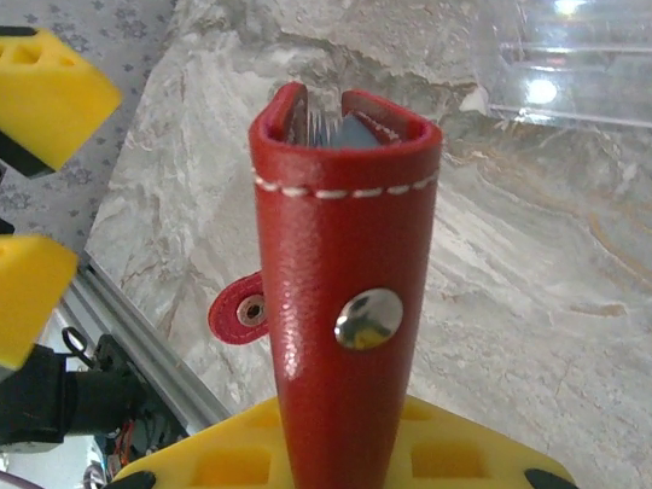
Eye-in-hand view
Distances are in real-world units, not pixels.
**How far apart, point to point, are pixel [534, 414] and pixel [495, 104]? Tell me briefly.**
About 18.3 centimeters, straight-line.

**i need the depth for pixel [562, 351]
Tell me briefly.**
Roughly 23.8 centimeters.

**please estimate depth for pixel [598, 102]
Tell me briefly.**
25.1 centimeters or so.

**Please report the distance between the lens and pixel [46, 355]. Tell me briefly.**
It's about 43.4 centimeters away.

